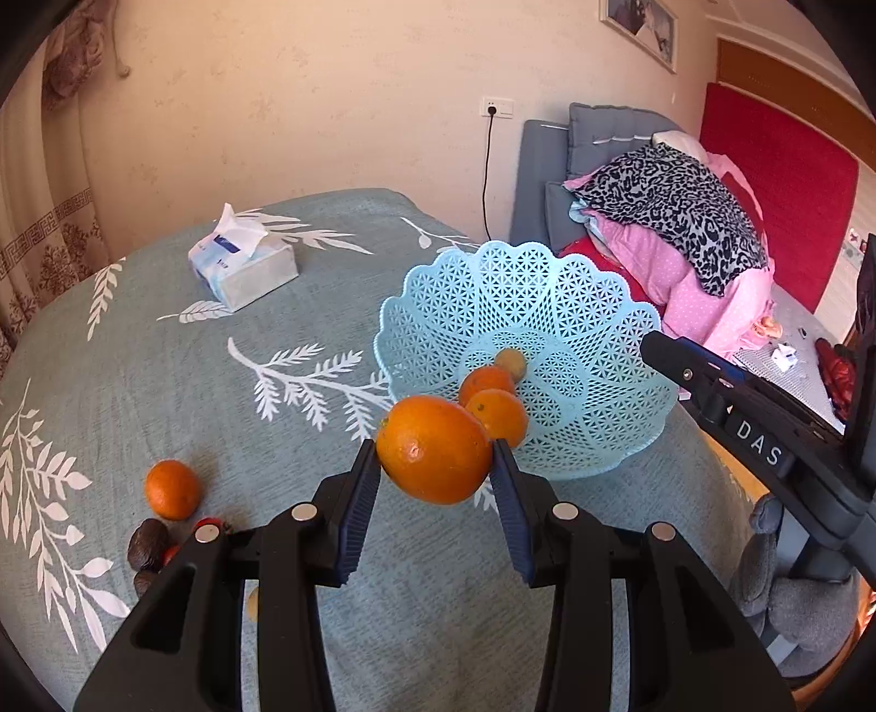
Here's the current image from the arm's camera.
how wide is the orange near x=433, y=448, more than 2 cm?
Yep.
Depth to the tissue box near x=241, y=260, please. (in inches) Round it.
About 11 in.
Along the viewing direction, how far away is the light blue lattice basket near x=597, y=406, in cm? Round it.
I'd say 23 cm.
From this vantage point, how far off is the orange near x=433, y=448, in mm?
It's roughly 100 mm from the lens.
